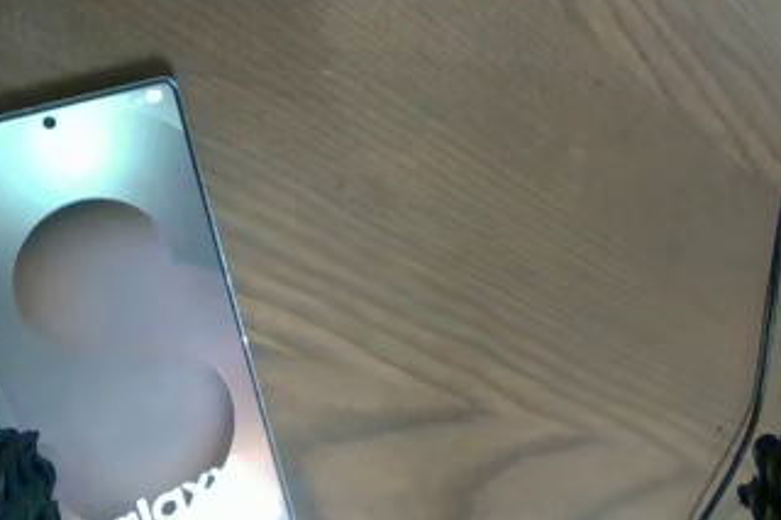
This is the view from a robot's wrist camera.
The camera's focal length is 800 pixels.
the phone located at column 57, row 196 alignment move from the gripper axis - 10.1 centimetres left, 2.5 centimetres down
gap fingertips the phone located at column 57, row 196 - 16.6 centimetres
